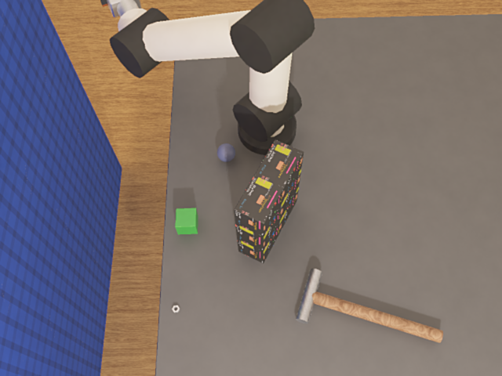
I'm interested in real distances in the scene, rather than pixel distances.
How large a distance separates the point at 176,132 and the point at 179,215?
0.244 meters

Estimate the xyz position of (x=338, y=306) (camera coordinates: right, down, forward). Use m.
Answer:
(0.176, 0.240, 1.078)

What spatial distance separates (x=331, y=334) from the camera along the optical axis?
3.532ft

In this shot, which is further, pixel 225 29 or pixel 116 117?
pixel 116 117

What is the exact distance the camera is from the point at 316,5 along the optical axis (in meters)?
2.606

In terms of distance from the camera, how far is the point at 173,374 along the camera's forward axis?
104.7cm

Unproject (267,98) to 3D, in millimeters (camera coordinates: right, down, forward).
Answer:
(33, -186, 1108)

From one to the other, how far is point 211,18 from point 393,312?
69.4 centimetres

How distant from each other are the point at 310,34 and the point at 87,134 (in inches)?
39.80

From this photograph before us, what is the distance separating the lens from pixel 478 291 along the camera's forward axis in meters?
1.111

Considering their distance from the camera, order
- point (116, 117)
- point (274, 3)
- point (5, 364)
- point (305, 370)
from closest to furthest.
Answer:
point (274, 3)
point (305, 370)
point (5, 364)
point (116, 117)

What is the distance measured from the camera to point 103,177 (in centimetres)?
194.4

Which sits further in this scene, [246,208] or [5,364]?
[5,364]

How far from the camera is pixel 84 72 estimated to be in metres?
2.444

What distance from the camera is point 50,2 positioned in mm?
2644

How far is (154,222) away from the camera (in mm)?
2103

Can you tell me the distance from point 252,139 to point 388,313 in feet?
1.596
